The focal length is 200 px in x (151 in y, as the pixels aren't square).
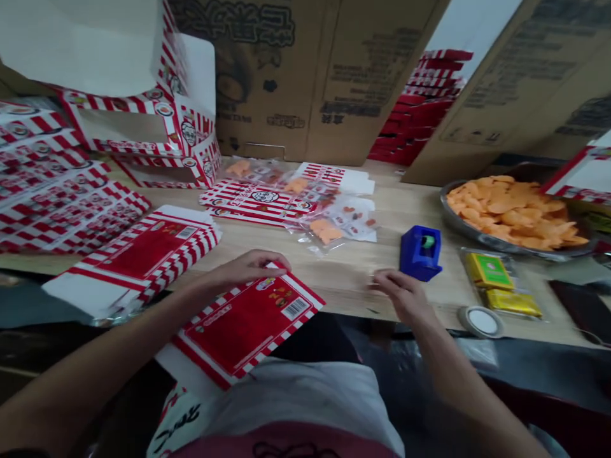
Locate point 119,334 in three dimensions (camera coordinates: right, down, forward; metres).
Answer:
(-0.215, 0.162, 0.226)

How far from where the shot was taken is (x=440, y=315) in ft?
1.284

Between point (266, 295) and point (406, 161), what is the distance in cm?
84.1

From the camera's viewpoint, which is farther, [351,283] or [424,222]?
[424,222]

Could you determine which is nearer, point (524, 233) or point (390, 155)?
point (524, 233)

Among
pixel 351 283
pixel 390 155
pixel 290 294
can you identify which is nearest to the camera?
pixel 290 294

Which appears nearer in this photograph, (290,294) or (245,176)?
(290,294)

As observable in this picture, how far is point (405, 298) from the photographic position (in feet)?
1.002

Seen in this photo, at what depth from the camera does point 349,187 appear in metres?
0.650

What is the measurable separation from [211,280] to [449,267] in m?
0.513

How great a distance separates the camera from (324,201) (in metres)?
0.585

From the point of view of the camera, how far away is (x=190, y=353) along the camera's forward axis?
0.910 ft

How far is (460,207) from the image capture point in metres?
0.536

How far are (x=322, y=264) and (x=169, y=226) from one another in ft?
1.164

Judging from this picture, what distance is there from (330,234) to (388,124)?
0.613m

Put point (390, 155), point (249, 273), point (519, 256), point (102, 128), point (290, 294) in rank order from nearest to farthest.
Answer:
point (249, 273) → point (290, 294) → point (102, 128) → point (519, 256) → point (390, 155)

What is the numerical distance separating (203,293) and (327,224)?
33.4 centimetres

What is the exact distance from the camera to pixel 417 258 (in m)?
0.419

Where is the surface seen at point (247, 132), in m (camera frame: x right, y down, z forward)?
(-0.192, -0.423, 0.651)

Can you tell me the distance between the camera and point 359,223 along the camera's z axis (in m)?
0.529

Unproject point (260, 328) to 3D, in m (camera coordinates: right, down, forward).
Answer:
(-0.069, 0.199, 0.302)

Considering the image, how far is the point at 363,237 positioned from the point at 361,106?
1.592 ft

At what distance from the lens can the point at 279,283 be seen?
326mm
